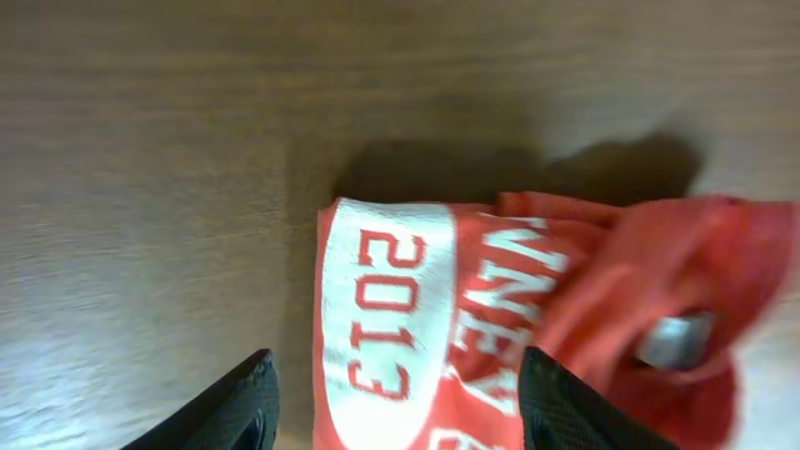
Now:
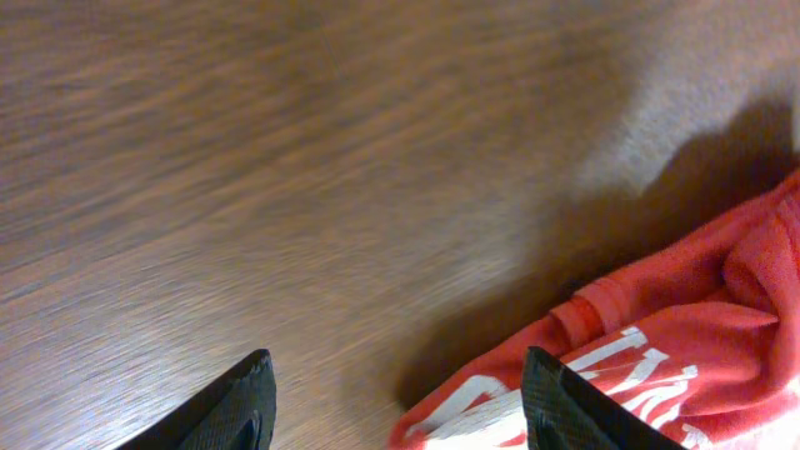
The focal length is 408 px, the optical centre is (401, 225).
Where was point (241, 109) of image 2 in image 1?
[459, 25]
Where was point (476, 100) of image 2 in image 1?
[595, 79]
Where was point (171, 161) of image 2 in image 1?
[405, 42]
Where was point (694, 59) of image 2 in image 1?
[736, 108]
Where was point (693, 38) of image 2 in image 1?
[740, 92]
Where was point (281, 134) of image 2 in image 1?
[474, 52]
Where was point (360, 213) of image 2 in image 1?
[497, 127]
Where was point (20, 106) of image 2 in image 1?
out of view
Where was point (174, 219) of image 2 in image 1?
[388, 81]
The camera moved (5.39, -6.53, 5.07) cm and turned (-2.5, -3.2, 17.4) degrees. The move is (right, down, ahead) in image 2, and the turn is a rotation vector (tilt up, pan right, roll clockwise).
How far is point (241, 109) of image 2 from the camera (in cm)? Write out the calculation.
Match in image 1: (459, 25)
Lens distortion: small
Corrected for the turn = (459, 25) rotated by (2.5, 3.2, -17.4) degrees = (416, -11)
Parallax in x = 416 - 241 = 175 px
Pixels from centre = 416 - 401 = 15 px
Depth = (focal length · move right - pixels from centre · move ahead) / parallax = (408 · 5.39 - 15 · 5.07) / 175 = (2199.12 - 76.05) / 175 = 2123.07 / 175 = 12.1 cm
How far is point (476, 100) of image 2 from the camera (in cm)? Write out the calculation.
Match in image 1: (595, 79)
Lens distortion: small
Corrected for the turn = (595, 79) rotated by (2.5, 3.2, -17.4) degrees = (569, -3)
Parallax in y = -3 - 100 = -103 px
Pixels from centre = -3 - 225 = -228 px
Depth = (focal length · move down - pixels from centre · move ahead) / parallax = (408 · (-6.53) - (-228) · 5.07) / (-103) = (-2664.24 - (-1155.96)) / (-103) = -1508.28 / (-103) = 14.6 cm
